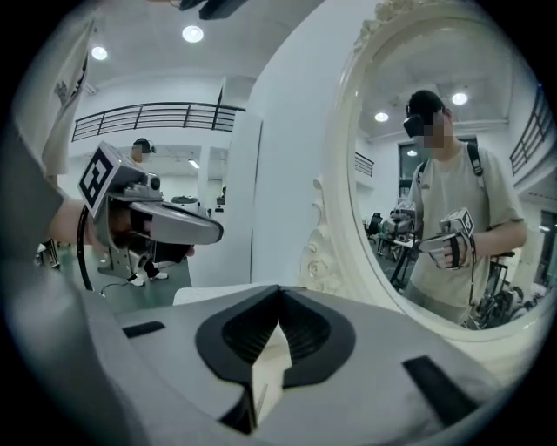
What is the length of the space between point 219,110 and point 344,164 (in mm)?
4165

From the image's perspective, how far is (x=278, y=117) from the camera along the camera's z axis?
2.238 ft

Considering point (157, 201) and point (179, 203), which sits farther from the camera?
point (179, 203)

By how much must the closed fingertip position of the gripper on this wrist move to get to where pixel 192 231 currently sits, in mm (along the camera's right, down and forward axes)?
(-83, -42, 16)

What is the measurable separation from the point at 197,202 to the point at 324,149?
2.628 meters

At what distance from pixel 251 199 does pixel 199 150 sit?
3006 mm

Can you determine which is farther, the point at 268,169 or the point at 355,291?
the point at 268,169

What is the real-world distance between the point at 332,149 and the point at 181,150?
159.91 inches

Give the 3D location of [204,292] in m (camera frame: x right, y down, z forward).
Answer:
(-0.271, 0.258, 0.406)

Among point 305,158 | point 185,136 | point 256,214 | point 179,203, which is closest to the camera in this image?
point 305,158

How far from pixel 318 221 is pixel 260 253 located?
2.275 ft

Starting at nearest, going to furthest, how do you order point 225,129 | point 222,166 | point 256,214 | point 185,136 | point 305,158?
point 305,158 → point 256,214 → point 185,136 → point 225,129 → point 222,166

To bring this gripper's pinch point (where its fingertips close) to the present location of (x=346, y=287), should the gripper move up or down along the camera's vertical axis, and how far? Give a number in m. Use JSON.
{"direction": "down", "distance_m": 0.083}

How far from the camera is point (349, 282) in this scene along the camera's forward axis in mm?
213

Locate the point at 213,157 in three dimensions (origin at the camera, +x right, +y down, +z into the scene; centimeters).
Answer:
(-187.8, -184.1, 335.7)

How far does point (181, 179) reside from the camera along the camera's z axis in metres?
4.126

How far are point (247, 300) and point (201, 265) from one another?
4.088 feet

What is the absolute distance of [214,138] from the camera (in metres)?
2.733

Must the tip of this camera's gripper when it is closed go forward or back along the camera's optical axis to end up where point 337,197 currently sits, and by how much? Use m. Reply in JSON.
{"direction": "forward", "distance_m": 0.146}

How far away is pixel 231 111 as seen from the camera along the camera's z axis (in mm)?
2864

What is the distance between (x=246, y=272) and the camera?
123.5 cm

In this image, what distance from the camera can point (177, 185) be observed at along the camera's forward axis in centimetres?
410.1

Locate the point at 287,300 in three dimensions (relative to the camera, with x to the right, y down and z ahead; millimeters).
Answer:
(7, 62, 94)

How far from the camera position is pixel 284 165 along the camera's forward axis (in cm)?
59.4

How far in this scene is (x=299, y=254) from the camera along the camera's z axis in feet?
1.506

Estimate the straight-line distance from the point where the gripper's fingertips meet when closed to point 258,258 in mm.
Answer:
908

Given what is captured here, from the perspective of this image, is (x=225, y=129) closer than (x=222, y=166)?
Yes
